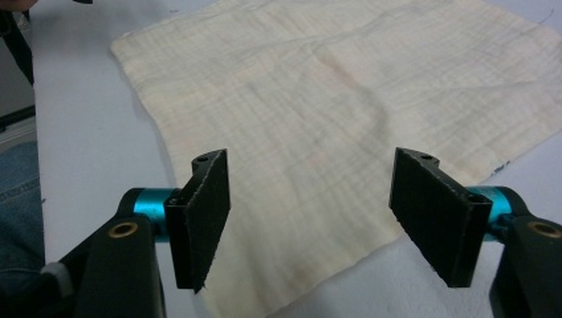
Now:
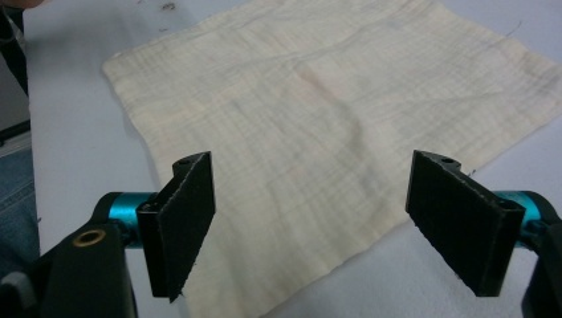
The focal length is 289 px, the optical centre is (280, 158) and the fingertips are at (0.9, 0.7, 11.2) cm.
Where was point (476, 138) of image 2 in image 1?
[510, 128]
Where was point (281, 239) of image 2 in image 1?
[302, 227]
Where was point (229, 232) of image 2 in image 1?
[246, 219]
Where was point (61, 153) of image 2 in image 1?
[67, 133]
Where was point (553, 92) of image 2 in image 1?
out of view
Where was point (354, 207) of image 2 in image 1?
[380, 196]
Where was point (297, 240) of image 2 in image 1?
[319, 229]
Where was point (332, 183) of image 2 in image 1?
[355, 170]
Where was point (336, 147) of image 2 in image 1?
[358, 134]
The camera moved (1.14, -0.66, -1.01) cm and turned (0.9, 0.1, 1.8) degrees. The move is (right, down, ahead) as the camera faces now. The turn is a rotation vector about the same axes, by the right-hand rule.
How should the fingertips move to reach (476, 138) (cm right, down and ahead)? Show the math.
In image 1: (510, 128)
Lens distortion: small
Corrected for the turn = (510, 128) rotated by (-0.9, -0.1, -1.8) degrees = (508, 125)
Parallax in x = 508 − 476 = 32 px
Pixels from centre = 508 − 280 = 228 px
Depth = (focal length × move right − pixels from centre × move ahead) ÷ parallax = (289 × 1.14 − 228 × (-1.01)) ÷ 32 = (329.46 − (-230.28)) ÷ 32 = 559.74 ÷ 32 = 17.5 cm
Right of the camera = (x − centre x) × depth ÷ focal length = (476 − 280) × 17.5 ÷ 289 = 11.9 cm
Down from the camera = (y − centre y) × depth ÷ focal length = (138 − 158) × 17.5 ÷ 289 = -1.2 cm
Offset = (right, down, depth) − fingertips = (11.9, -1.2, 17.5) − (0.9, 0.7, 11.2) = (11.0, -1.9, 6.3) cm
Between the fingers? no
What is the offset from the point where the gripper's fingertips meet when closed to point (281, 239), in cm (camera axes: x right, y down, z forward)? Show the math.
In image 1: (302, 227)
Lens distortion: small
Corrected for the turn = (302, 227) rotated by (-0.9, -0.1, -1.8) degrees = (304, 231)
Parallax in x = 304 − 281 = 23 px
Pixels from centre = 304 − 280 = 24 px
Depth = (focal length × move right − pixels from centre × move ahead) ÷ parallax = (289 × 1.14 − 24 × (-1.01)) ÷ 23 = (329.46 − (-24.24)) ÷ 23 = 353.7 ÷ 23 = 15.4 cm
Right of the camera = (x − centre x) × depth ÷ focal length = (281 − 280) × 15.4 ÷ 289 = 0.1 cm
Down from the camera = (y − centre y) × depth ÷ focal length = (239 − 158) × 15.4 ÷ 289 = 4.3 cm
Offset = (right, down, depth) − fingertips = (0.1, 4.3, 15.4) − (0.9, 0.7, 11.2) = (-0.8, 3.6, 4.2) cm
Between the fingers? no
